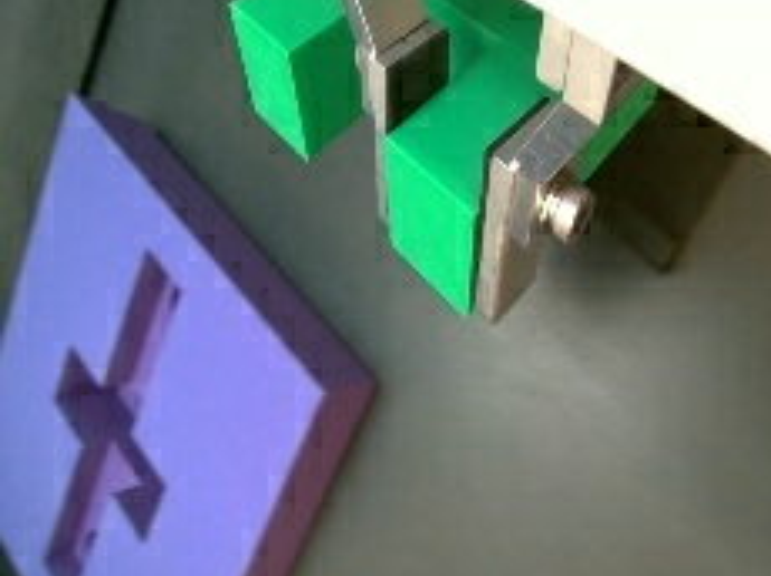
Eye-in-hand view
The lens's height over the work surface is 257 mm.
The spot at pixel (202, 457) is 53 mm above the work surface.
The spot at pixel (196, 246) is 54 mm above the work surface.
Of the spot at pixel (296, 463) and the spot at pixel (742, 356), the spot at pixel (296, 463) is higher.
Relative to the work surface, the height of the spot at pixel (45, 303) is 54 mm.
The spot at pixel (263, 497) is 54 mm above the work surface.
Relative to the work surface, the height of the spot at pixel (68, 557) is 39 mm.
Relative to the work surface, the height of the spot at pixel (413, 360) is 0 mm.
